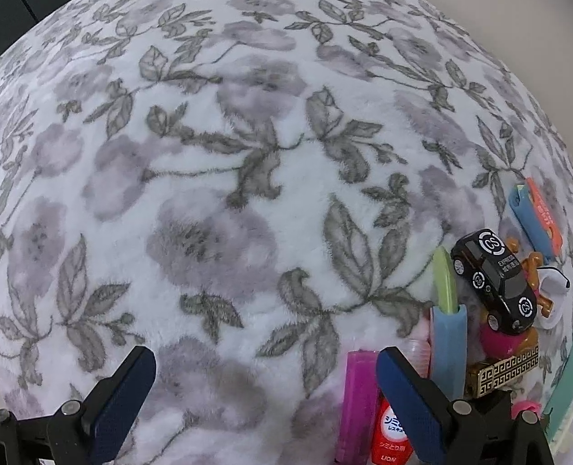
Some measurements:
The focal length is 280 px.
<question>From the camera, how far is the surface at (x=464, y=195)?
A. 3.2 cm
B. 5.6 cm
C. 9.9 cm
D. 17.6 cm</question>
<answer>D.</answer>
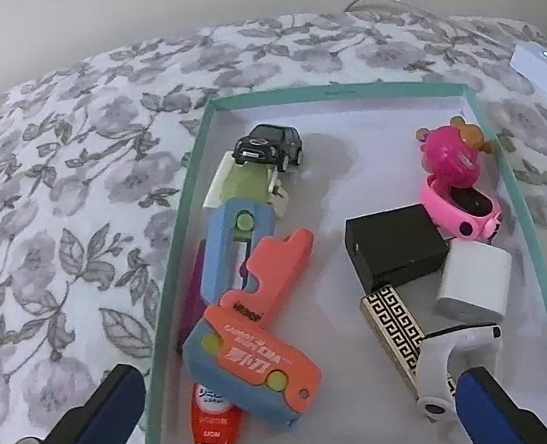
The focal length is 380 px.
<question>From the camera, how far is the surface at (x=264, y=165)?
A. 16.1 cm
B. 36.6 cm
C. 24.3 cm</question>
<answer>C.</answer>
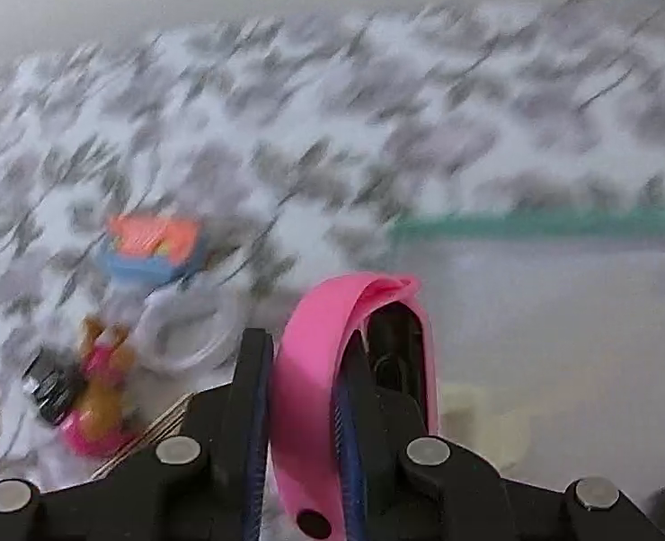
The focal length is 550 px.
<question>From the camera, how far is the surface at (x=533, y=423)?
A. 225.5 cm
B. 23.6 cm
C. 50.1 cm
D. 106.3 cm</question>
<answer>B.</answer>
